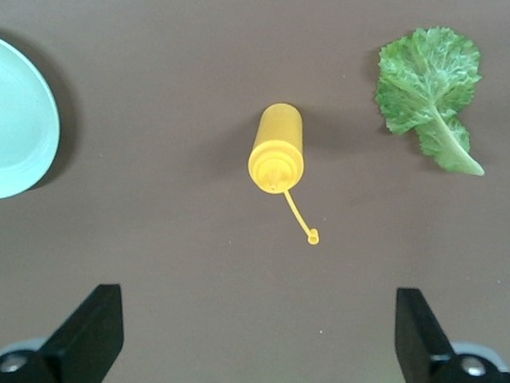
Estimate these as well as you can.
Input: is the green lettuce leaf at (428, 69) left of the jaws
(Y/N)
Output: N.
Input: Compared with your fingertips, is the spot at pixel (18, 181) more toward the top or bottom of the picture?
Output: The spot at pixel (18, 181) is nearer the top of the picture than the fingertips.
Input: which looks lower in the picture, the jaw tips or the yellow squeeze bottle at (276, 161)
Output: The jaw tips are lower in the picture.
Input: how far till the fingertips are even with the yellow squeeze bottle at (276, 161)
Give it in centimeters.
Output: The yellow squeeze bottle at (276, 161): 22.4 cm.
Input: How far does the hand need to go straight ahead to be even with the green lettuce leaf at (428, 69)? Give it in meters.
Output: About 0.340 m, forward only.
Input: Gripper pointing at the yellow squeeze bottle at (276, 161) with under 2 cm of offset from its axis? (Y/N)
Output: Y.
